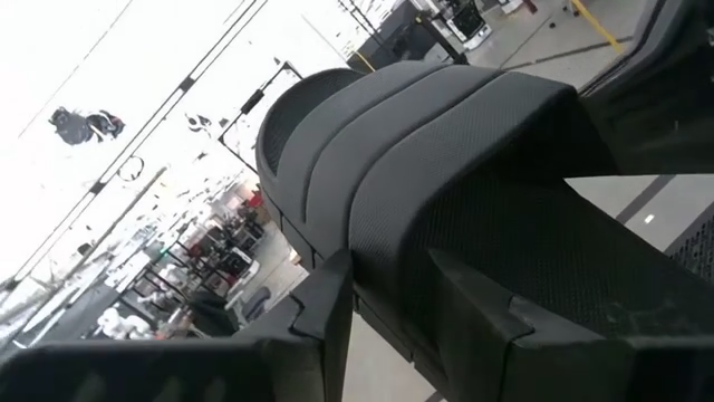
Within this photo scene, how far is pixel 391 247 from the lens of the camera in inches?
3.75

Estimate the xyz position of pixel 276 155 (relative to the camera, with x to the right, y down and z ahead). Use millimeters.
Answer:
(-33, -19, 144)

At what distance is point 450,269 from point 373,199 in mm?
29

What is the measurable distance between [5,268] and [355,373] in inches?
131.82

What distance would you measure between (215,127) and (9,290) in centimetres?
239.2

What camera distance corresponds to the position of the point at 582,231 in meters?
0.124

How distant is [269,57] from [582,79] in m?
2.532

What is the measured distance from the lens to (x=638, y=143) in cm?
11.3

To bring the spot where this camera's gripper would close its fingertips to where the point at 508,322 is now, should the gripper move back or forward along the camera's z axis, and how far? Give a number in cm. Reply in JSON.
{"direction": "back", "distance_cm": 4.6}

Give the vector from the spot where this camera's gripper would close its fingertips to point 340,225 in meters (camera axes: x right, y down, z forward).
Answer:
(-0.016, -0.013, 0.000)

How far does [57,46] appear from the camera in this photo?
2.728m

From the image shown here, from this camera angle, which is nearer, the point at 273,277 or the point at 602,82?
the point at 602,82

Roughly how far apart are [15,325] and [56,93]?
2.143 metres

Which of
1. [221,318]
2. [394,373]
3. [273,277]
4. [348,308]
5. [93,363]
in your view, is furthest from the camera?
[273,277]

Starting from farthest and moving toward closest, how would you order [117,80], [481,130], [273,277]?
1. [273,277]
2. [117,80]
3. [481,130]

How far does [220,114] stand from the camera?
3.082 meters

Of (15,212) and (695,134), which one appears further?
(15,212)

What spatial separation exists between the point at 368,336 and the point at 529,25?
14.262ft

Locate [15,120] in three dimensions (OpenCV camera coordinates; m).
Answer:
(-2.772, -0.678, 2.869)

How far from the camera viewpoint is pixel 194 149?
3186 mm

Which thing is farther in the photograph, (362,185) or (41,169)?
(41,169)

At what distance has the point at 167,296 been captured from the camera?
3631 mm

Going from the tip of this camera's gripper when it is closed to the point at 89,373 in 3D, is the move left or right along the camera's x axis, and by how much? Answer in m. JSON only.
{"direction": "left", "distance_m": 0.037}

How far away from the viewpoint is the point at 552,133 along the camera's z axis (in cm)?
12.6

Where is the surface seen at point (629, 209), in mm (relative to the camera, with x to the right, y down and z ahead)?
(1306, 24, 1725)

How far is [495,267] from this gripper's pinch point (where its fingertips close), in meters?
0.032

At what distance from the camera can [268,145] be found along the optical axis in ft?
0.487
